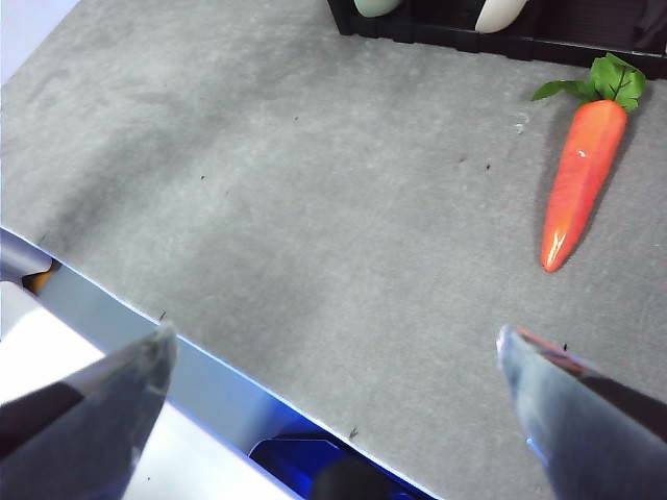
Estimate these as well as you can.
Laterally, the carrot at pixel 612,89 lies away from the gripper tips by 22 cm right.
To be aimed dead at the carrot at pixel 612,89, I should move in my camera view up.
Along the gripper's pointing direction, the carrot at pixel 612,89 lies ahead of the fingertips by 29 cm.
